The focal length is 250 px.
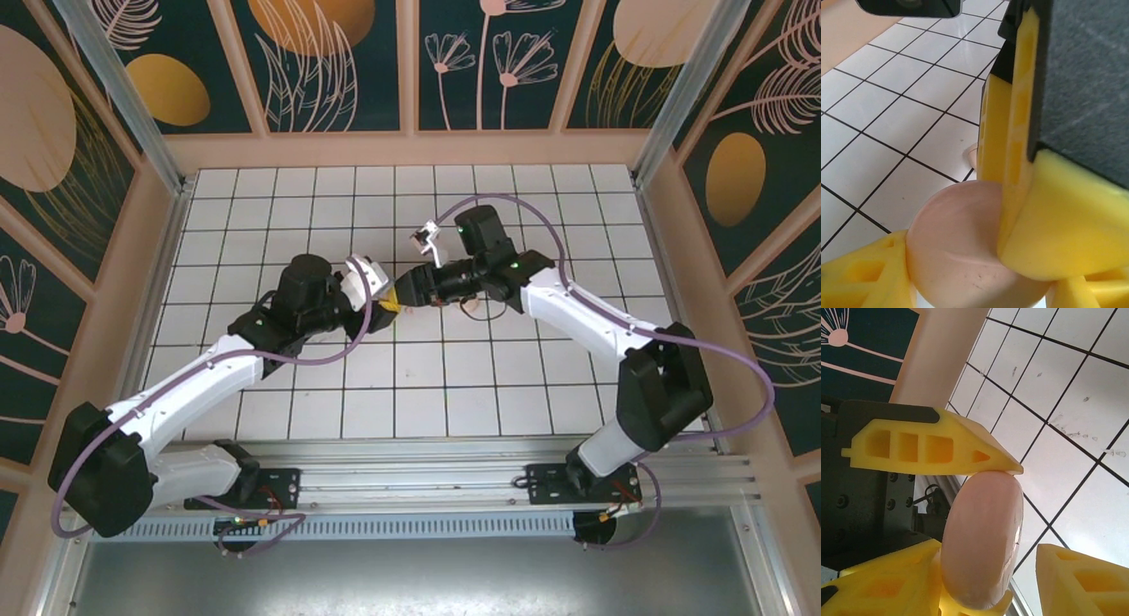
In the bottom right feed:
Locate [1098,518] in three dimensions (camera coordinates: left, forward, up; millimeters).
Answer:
(-134, 268, -61)

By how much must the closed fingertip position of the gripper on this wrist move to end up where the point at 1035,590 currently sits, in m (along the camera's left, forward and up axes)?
(-0.072, 0.224, -0.129)

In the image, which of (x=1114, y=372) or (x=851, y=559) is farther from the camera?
(x=1114, y=372)

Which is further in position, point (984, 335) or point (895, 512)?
point (984, 335)

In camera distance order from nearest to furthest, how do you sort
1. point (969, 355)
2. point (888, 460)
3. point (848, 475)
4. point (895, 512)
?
point (888, 460)
point (848, 475)
point (895, 512)
point (969, 355)

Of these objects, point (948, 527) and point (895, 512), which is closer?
point (948, 527)

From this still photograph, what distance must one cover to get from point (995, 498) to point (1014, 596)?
32.0 cm

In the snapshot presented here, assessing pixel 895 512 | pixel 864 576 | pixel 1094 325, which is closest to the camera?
pixel 864 576

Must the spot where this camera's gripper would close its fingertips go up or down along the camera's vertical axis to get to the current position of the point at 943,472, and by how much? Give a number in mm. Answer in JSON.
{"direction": "up", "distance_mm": 31}

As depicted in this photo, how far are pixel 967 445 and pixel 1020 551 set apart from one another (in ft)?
0.97

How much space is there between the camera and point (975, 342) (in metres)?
0.56

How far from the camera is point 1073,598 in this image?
56mm

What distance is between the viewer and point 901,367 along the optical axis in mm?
605

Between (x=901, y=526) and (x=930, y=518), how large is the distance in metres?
0.33

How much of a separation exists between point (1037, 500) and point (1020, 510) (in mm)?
269

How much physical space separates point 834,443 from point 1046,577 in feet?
0.31

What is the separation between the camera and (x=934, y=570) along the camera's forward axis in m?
0.08

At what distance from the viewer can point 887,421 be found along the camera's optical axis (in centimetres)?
9.7

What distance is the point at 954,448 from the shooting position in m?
0.09

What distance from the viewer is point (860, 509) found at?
5.00 inches

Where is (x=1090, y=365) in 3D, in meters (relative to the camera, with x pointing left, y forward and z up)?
(-0.144, 0.309, 0.120)

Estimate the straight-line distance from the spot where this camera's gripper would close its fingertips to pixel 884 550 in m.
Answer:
0.06

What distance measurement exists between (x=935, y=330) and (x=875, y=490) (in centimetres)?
55.4

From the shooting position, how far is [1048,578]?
7.5cm

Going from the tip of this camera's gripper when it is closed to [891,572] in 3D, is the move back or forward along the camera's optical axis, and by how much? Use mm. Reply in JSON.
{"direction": "back", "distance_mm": 21}

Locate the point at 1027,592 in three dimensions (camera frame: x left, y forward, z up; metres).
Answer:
(-0.070, 0.327, -0.171)

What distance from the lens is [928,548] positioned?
0.09 meters
